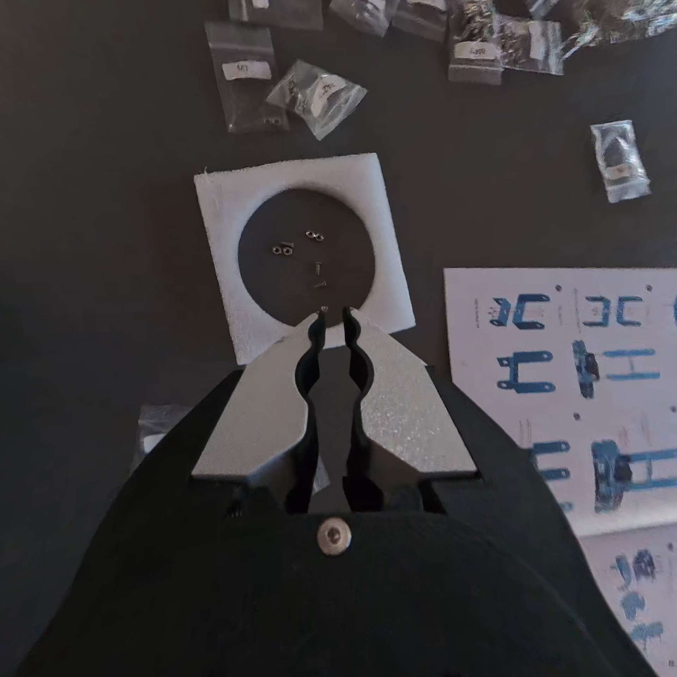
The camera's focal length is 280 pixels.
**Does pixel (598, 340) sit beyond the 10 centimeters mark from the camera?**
Yes.

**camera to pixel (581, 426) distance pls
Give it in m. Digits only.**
0.209

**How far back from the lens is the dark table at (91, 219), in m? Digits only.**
0.170

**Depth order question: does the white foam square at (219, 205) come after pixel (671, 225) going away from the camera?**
No.

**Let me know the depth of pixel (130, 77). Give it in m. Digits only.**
0.175

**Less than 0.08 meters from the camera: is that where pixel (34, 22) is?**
No.

